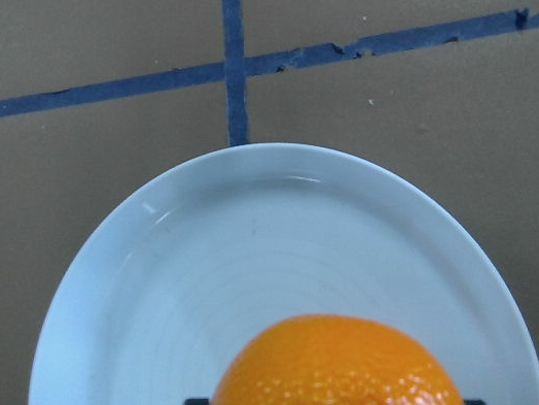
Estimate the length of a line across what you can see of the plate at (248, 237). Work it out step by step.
Actual size ≈ 16.9 cm
Edge pixels: (66, 274), (498, 274)
Size in pixels = 498 - 66 = 432 px
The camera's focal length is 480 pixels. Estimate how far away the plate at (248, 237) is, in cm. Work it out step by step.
Depth = focal length × actual size / size in pixels = 480 × 16.9 / 432 = 18.8 cm
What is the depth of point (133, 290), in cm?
20.7
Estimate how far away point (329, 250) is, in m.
0.194
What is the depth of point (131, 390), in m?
0.199
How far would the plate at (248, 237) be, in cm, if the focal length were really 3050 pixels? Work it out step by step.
Depth = focal length × actual size / size in pixels = 3050 × 16.9 / 432 = 119.3 cm
